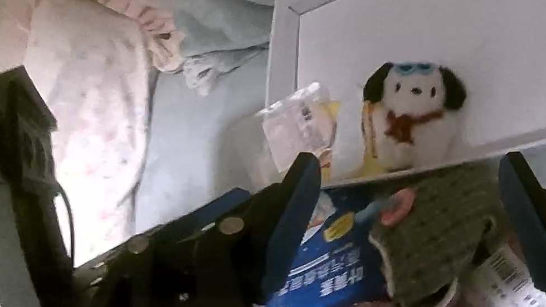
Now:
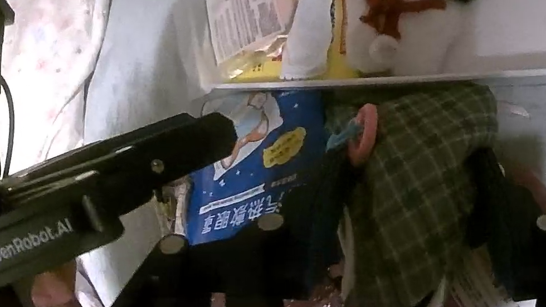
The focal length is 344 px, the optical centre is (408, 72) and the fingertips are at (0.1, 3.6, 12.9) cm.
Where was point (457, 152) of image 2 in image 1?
[462, 211]
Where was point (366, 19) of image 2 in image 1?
[388, 133]
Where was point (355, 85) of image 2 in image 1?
[387, 178]
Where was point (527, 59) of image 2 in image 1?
[506, 141]
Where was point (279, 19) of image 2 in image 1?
[324, 137]
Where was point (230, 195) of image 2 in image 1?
[301, 265]
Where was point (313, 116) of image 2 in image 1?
[359, 203]
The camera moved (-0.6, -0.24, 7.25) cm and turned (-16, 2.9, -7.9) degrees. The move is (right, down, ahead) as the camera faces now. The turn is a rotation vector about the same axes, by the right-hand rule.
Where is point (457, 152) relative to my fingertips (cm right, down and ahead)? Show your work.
Same point in image 1: (462, 211)
Lens distortion: too large to triangulate
Depth by eye ≈ 10.7 cm
Right of the camera = (x - centre x) · depth / focal length = (457 - 408) · 10.7 / 344 = 1.5 cm
Down from the camera = (y - centre y) · depth / focal length = (152 - 72) · 10.7 / 344 = 2.5 cm
From the fingertips = (right, down, depth) - fingertips = (1.5, 2.5, 10.7) - (0.1, 3.6, 12.9) = (1.4, -1.1, -2.2) cm
Between the fingers? maybe
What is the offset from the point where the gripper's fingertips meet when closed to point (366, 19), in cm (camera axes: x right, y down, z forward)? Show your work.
Same point in image 1: (388, 133)
Lens distortion: too large to triangulate
Depth by eye ≈ 15.4 cm
Right of the camera = (x - centre x) · depth / focal length = (366 - 408) · 15.4 / 344 = -1.9 cm
Down from the camera = (y - centre y) · depth / focal length = (19 - 72) · 15.4 / 344 = -2.4 cm
From the fingertips = (right, down, depth) - fingertips = (-1.9, -2.4, 15.4) - (0.1, 3.6, 12.9) = (-2.0, -6.0, 2.5) cm
Between the fingers? no
